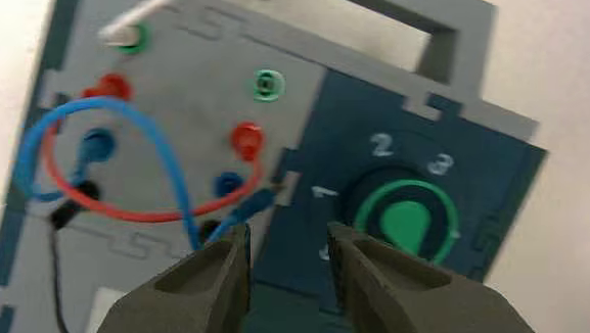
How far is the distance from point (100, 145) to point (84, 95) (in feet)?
0.069

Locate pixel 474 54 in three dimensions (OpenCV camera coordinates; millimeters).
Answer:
(75, -47, 191)

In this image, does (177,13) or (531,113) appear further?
(531,113)

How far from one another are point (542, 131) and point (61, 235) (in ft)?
0.961

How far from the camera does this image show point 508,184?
0.208 m

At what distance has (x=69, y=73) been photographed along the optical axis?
168 mm

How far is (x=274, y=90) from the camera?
0.594 ft

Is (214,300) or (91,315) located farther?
(91,315)

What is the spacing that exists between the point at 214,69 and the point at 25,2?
144 millimetres

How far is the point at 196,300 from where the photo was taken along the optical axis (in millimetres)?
84

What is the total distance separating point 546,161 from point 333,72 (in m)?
0.200

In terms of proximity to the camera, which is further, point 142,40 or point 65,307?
point 65,307

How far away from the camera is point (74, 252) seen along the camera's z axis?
18.7 cm

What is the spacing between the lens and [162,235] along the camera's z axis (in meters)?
0.190

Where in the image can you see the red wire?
[145,218]

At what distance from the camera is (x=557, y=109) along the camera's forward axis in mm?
301

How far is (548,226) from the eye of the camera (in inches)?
12.66

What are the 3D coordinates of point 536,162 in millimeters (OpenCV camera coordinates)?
(108, -2, 208)
